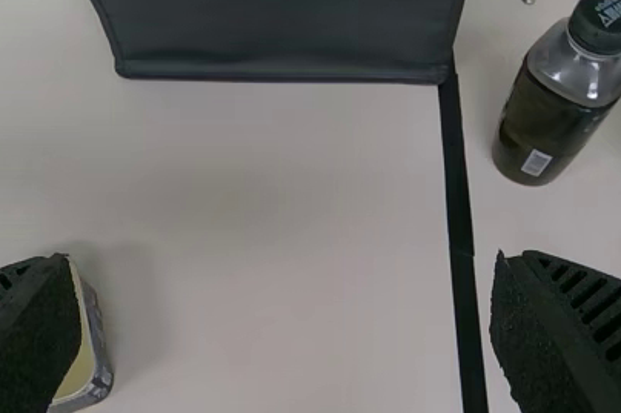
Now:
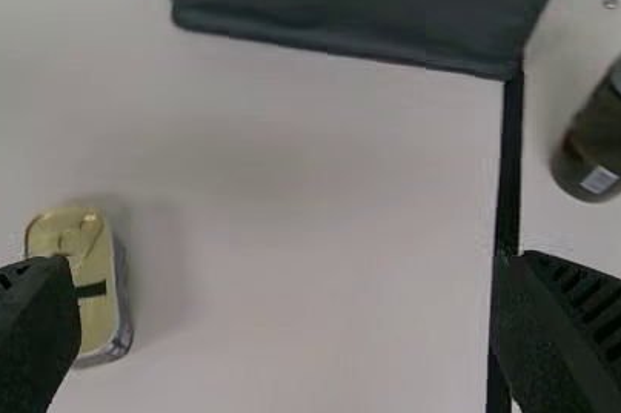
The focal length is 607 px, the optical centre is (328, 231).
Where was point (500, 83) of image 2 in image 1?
[434, 87]
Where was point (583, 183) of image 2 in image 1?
[523, 168]
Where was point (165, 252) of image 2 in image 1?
[135, 292]
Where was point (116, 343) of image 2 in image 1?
[96, 382]
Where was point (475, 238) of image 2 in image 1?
[430, 235]
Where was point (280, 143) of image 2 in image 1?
[233, 173]
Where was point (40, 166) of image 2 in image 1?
[4, 228]
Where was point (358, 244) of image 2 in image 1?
[320, 258]
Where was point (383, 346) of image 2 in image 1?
[356, 350]
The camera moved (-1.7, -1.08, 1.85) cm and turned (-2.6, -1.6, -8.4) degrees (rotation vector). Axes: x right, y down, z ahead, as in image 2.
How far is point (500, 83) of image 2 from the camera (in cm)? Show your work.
Same point in image 1: (434, 87)
Lens distortion: small
Corrected for the turn = (434, 87) rotated by (2.6, 1.6, 8.4) degrees = (475, 75)
Disparity in x = 475 − 500 = -25 px
Pixels from centre = 475 − 328 = 147 px
Depth = (focal length × move right − pixels from centre × move ahead) ÷ disparity = (607 × (-1.7) − 147 × 1.85) ÷ (-25) = (-1031.9 − 271.95) ÷ (-25) = -1303.85 ÷ (-25) = 52.2 cm
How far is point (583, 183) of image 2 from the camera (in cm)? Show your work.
Same point in image 1: (523, 168)
Lens distortion: small
Corrected for the turn = (523, 168) rotated by (2.6, 1.6, 8.4) degrees = (552, 170)
Disparity in x = 552 − 583 = -31 px
Pixels from centre = 552 − 328 = 224 px
Depth = (focal length × move right − pixels from centre × move ahead) ÷ disparity = (607 × (-1.7) − 224 × 1.85) ÷ (-31) = (-1031.9 − 414.4) ÷ (-31) = -1446.3 ÷ (-31) = 46.7 cm
